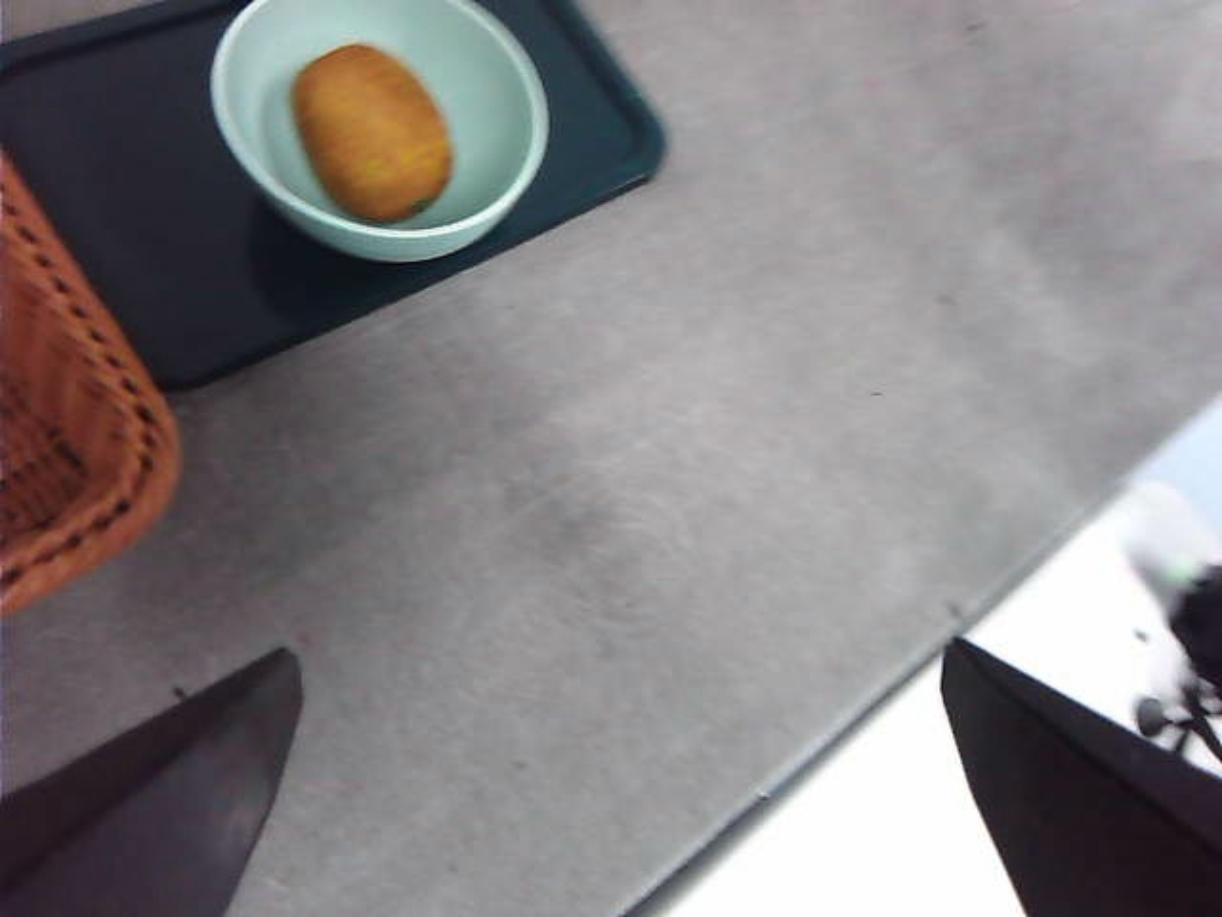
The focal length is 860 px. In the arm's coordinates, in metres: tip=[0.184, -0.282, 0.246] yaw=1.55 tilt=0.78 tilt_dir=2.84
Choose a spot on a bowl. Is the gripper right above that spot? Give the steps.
Bowl: at (499, 98)
Spot straight below the gripper: (472, 755)
Gap right in the picture ≈ -0.010 m (measured in the arm's xy plane; from this camera angle, the point appears right of the landing spot)
Gap up in the picture ≈ 0.261 m
Picture right, in the arm's axes = (cos(yaw), sin(yaw)) = (cos(1.55), sin(1.55)) = (0.021, 1.000)
Picture up, in the arm's axes = (-sin(yaw), cos(yaw)) = (-1.000, 0.021)
Move = gap right × picture right + gap up × picture up = -0.010 × (0.021, 1.000) + 0.261 × (-1.000, 0.021) = (-0.261, -0.005) m
Goal = tip + move = (0.184, -0.282) + (-0.261, -0.005) = (-0.077, -0.287) m
Distance to move = √((-0.261)² + (-0.005)²) = 0.261 m
Lined up (within 0.02 m)? 0.261 ≥ 0.02, so no
